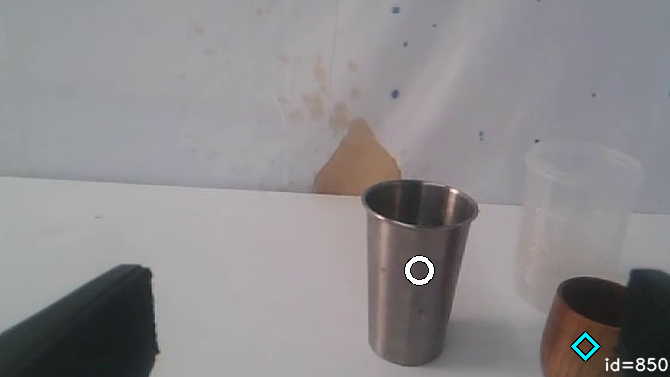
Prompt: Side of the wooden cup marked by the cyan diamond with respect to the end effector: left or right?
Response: right

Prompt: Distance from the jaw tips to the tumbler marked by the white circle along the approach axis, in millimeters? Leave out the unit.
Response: 254

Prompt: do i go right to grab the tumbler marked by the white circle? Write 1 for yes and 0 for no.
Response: 1

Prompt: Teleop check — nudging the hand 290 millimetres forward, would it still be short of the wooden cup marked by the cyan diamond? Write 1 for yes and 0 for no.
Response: 0

